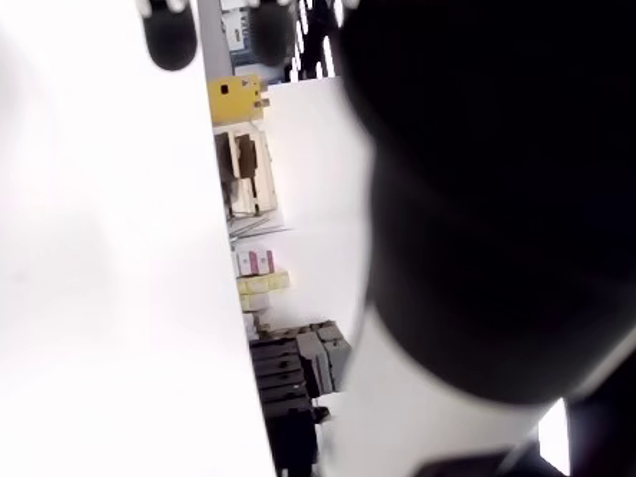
the spot at (350,258) distance to camera ... 13.7 feet
the spot at (308,300) depth ... 13.8 feet
est. distance the spot at (280,133) to the spot at (308,291) ... 3.7 feet
depth reading for the spot at (280,133) ... 14.0 feet
dist the spot at (308,300) to the spot at (325,259) ... 1.0 feet
